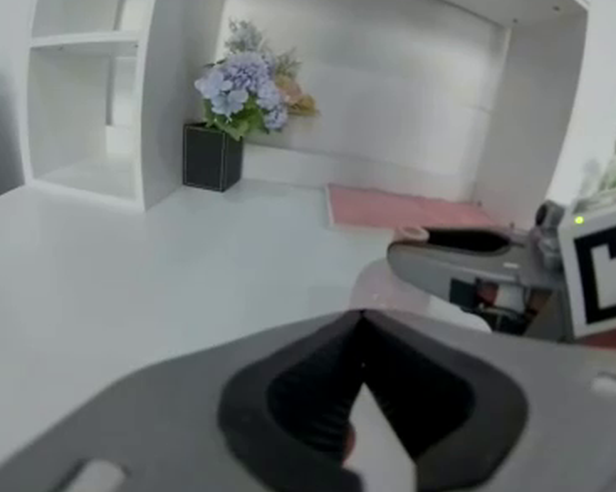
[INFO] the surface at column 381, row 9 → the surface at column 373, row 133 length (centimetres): 28.5
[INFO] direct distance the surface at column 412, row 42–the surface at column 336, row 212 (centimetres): 41.8
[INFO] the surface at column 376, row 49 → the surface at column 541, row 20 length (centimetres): 39.4
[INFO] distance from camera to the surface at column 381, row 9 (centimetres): 37.0
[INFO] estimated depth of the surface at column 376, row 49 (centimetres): 41.9
